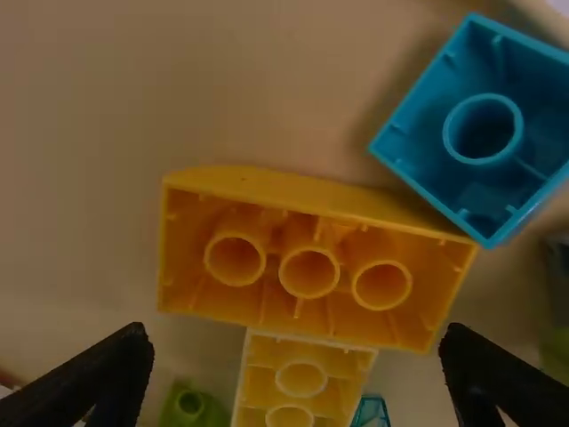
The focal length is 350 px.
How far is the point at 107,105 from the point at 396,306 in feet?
0.282

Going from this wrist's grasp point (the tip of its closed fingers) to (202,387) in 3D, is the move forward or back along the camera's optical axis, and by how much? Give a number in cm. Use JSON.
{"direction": "forward", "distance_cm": 2.9}

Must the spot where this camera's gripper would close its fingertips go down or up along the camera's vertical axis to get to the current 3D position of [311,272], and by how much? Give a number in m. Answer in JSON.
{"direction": "up", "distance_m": 0.022}

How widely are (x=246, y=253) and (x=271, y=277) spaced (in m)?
0.010

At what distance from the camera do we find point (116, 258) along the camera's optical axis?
10.1 cm

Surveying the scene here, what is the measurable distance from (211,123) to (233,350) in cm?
7.5

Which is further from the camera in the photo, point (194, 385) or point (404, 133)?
point (194, 385)

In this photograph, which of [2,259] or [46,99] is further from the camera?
[2,259]

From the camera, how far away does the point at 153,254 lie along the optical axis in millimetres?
101

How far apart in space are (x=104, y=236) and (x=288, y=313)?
0.058 m

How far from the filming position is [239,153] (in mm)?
87

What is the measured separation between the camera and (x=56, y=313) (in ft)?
0.364

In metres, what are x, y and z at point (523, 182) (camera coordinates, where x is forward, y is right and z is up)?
(0.066, 0.044, 0.007)

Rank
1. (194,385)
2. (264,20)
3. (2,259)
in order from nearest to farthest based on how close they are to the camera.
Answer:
1. (264,20)
2. (2,259)
3. (194,385)

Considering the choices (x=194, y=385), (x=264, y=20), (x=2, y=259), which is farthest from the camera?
(x=194, y=385)

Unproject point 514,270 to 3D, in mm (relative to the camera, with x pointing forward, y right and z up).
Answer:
(100, 65, -16)

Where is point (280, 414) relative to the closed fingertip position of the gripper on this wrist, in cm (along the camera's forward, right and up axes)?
(0.2, -0.4, -2.1)

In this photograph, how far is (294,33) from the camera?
0.075 meters

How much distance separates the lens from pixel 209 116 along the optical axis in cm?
8.3

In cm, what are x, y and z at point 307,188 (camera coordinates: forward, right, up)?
(8.1, 0.3, 0.7)

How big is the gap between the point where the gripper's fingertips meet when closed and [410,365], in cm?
4.9

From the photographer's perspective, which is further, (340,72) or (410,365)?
(410,365)

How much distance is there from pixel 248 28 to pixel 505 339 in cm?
11.9

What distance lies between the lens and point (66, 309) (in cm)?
11.0

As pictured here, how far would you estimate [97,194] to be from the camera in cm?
9.3

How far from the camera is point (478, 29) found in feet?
0.213

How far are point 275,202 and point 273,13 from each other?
41mm
